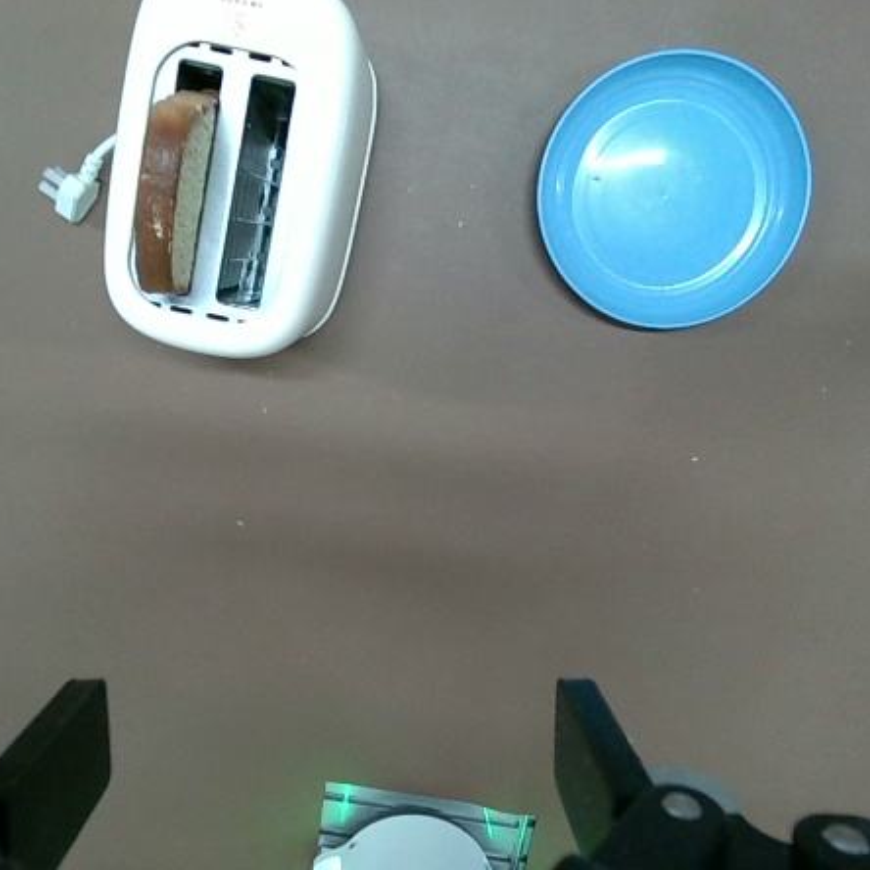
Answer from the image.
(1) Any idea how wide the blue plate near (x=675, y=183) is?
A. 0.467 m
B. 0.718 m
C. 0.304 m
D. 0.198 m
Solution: D
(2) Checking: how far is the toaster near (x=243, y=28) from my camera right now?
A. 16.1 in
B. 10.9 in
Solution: A
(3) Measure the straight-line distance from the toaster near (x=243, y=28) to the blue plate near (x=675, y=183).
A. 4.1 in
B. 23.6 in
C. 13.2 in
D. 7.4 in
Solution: C
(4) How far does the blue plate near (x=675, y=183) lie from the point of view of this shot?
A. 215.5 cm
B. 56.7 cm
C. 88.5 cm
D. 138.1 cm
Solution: B
